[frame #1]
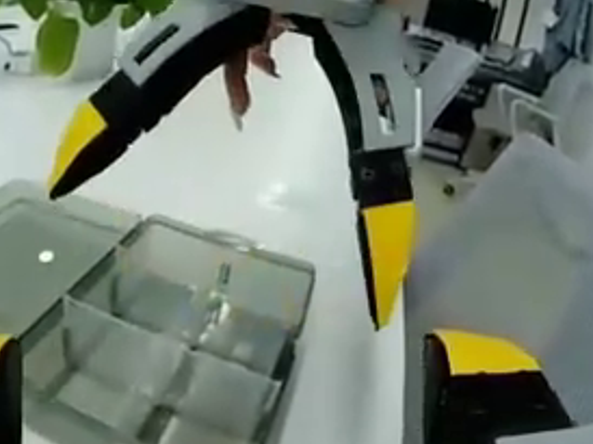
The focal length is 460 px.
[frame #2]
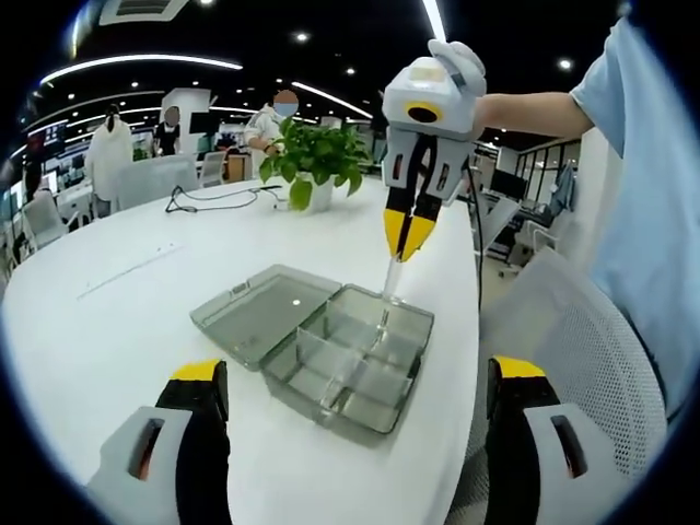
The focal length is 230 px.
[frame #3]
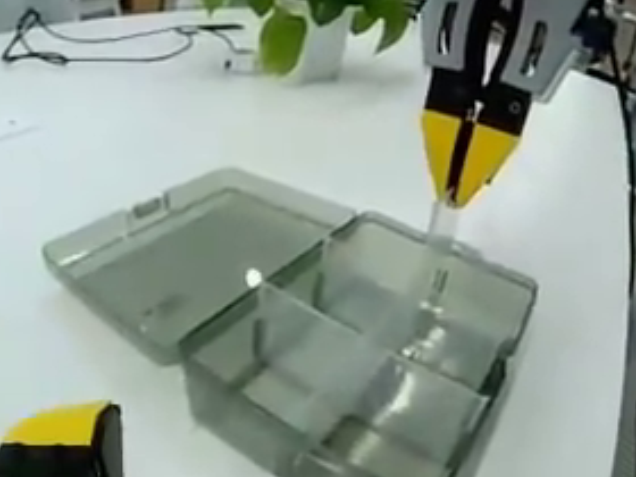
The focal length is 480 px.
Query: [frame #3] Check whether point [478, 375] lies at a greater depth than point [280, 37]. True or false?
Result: False
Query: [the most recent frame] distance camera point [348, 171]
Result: 461 mm
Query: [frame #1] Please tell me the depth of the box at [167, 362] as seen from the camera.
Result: 207 mm
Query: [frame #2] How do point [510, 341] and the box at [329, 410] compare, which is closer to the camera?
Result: The box at [329, 410]
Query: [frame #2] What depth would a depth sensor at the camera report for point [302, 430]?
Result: 155 mm
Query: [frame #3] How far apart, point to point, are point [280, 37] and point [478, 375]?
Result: 545 mm
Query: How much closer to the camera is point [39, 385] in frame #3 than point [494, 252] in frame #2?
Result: 2417 mm
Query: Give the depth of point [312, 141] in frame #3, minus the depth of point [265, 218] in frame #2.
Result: -104 mm
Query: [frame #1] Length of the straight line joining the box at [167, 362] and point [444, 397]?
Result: 154 mm
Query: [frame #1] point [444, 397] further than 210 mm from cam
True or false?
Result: False
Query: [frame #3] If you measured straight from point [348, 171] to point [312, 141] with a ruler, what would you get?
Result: 76 mm
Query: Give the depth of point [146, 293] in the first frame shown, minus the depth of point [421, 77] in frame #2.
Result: 175 mm
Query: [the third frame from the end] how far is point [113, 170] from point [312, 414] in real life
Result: 312 mm
